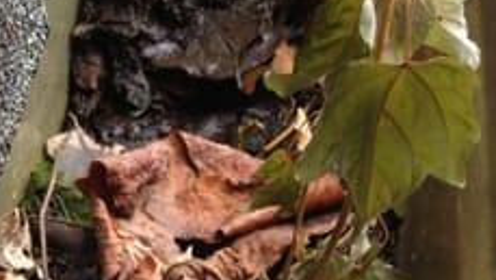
The range from the camera to the dead brown leaf located at 163,200 is 407mm.
From where the picture was taken, the green foliage located at 395,129 is about 331mm away.
From the viewpoint of this photo, the spot at pixel 183,24 is 423mm away.
Taking depth into account, the dead brown leaf located at 163,200 and the twig located at 42,224 are 28mm apart.
The distance between the camera and the twig located at 42,224 comes out to 399mm.
The distance between the camera and the spot at pixel 102,111 comes out to 430mm.
The camera depth at the spot at pixel 200,202 is 408mm.
